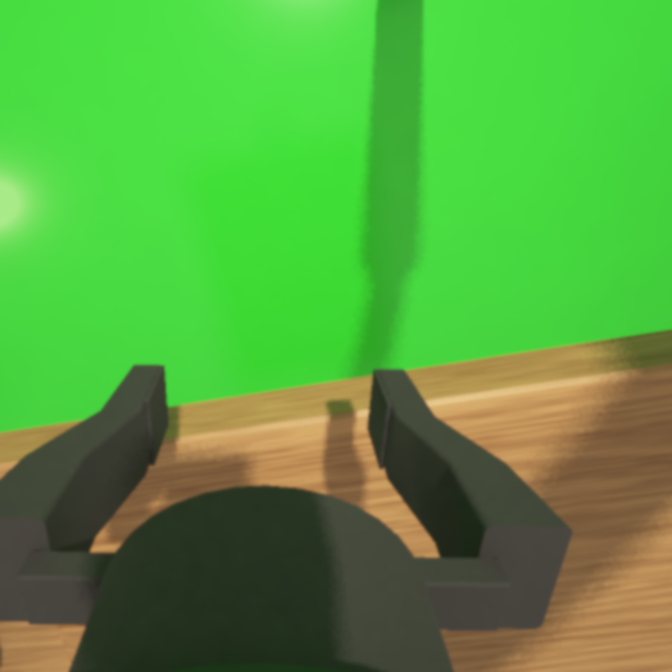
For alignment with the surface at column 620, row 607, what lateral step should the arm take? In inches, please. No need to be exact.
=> right 8 inches
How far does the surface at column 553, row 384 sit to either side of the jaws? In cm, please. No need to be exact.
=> right 13 centimeters
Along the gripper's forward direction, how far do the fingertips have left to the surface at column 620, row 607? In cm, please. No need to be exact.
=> ~5 centimeters
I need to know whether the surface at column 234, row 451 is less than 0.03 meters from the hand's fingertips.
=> no
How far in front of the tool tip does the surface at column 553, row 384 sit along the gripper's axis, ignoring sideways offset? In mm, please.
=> ~44 millimeters
